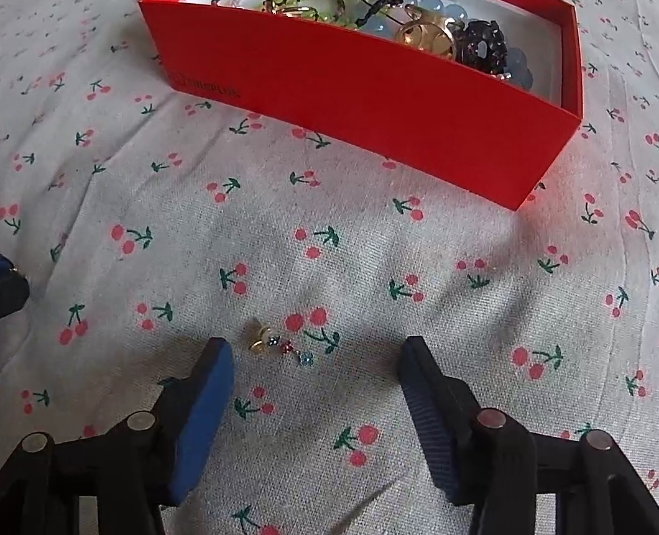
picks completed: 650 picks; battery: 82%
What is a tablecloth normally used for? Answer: Covering and protecting a table
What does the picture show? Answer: Two dark gripper fingers are poised around a small piece of jewelry on a pale cloth printed with cherries, with an open red box of jewelry behind it.
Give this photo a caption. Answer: A robot gripper reaches toward a tiny piece of jewelry on a cherry-print tablecloth.
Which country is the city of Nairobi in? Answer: Nairobi is in Kenya.
Taking pixel (311, 336) as the closer one, how much farther is pixel (559, 161)? Answer in a sentence. Answer: Compared with pixel (311, 336), pixel (559, 161) is farther from the lens by 2.8 centimeters.
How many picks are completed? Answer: 650 picks have been completed.
